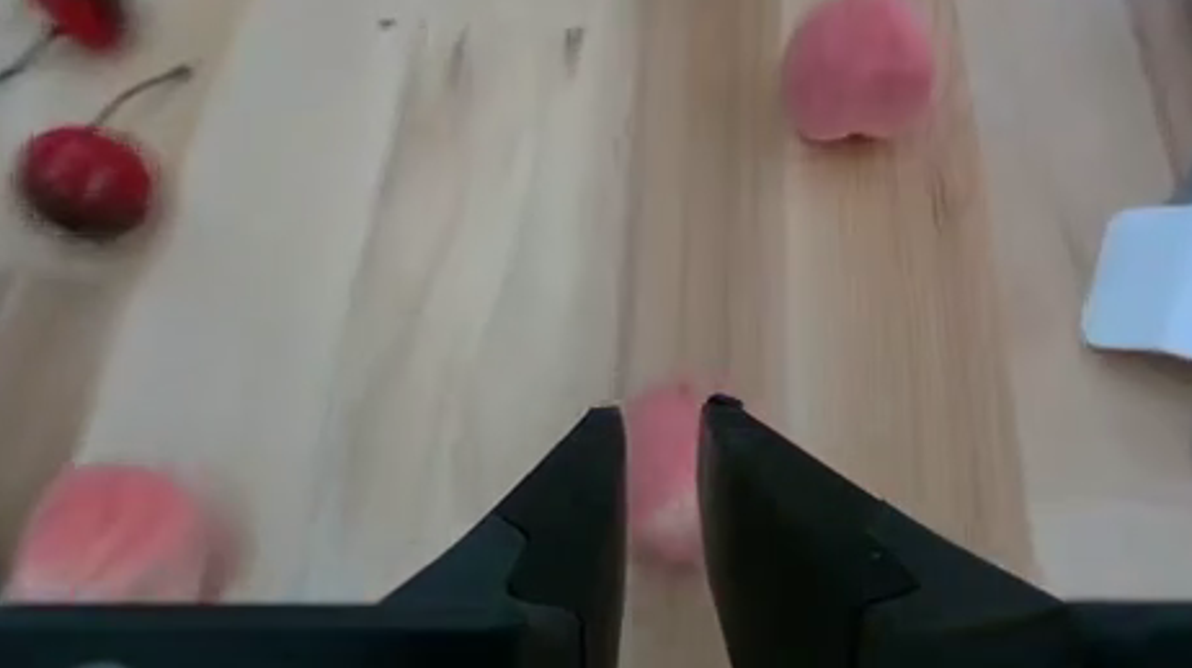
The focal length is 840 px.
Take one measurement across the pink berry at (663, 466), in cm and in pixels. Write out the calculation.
Actual size ≈ 3.2 cm
Endpoints: (660, 560), (666, 385)
Size in the image = sqrt((666 - 660)^2 + (560 - 385)^2) = 175 px
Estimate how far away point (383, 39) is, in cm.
19.9
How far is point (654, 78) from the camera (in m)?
0.195
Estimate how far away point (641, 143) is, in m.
0.187
